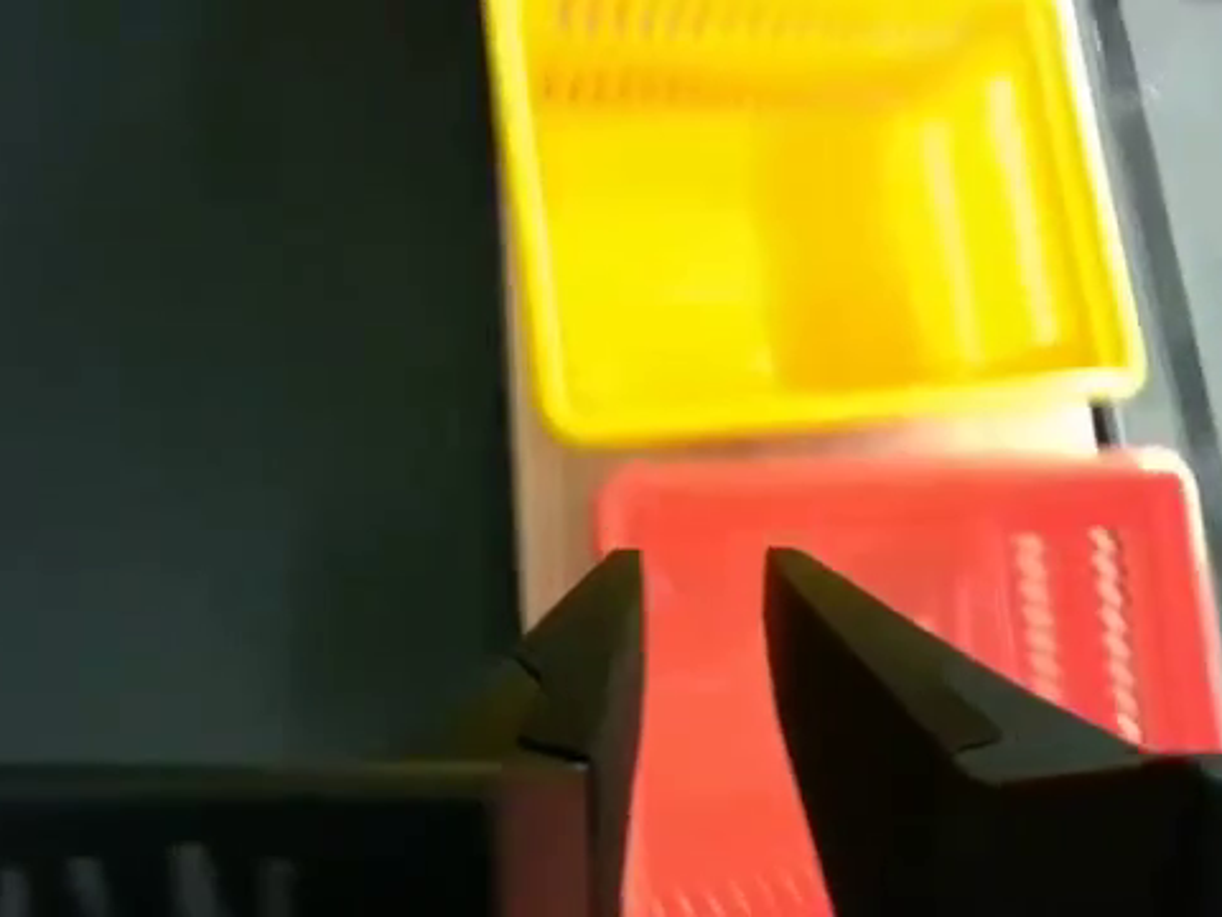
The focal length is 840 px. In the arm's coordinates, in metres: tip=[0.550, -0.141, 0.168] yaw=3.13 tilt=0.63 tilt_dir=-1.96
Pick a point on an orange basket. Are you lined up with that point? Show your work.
Orange basket: at (1057, 612)
Where the gripper would land if it went straight down: (546, 626)
Gap right in the image ≈ 0.136 m
Gap up in the image ≈ 0.004 m
Image right, in the arm's axes = (cos(yaw), sin(yaw)) = (cos(3.13), sin(3.13)) = (-1.000, 0.012)
Image up, in the arm's axes = (-sin(yaw), cos(yaw)) = (-0.012, -1.000)
Move = gap right × image right + gap up × image up = 0.136 × (-1.000, 0.012) + 0.004 × (-0.012, -1.000) = (-0.136, -0.002) m
Target = tip + move = (0.550, -0.141) + (-0.136, -0.002) = (0.414, -0.143) m
Length of the move = √((-0.136)² + (-0.002)²) = 0.136 m
Lined up (within 0.02 m)? 0.136 ≥ 0.02, so no
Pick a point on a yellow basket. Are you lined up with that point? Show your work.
Yellow basket: at (815, 215)
Where the gripper would land if it went straight down: (546, 626)
Gap right in the image ≈ 0.085 m
Gap up in the image ≈ 0.139 m
Image right, in the arm's axes = (cos(yaw), sin(yaw)) = (cos(3.13), sin(3.13)) = (-1.000, 0.012)
Image up, in the arm's axes = (-sin(yaw), cos(yaw)) = (-0.012, -1.000)
Move = gap right × image right + gap up × image up = 0.085 × (-1.000, 0.012) + 0.139 × (-0.012, -1.000) = (-0.087, -0.138) m
Target = tip + move = (0.550, -0.141) + (-0.087, -0.138) = (0.463, -0.279) m
Length of the move = √((-0.087)² + (-0.138)²) = 0.163 m
Lined up (within 0.02 m)? 0.163 ≥ 0.02, so no
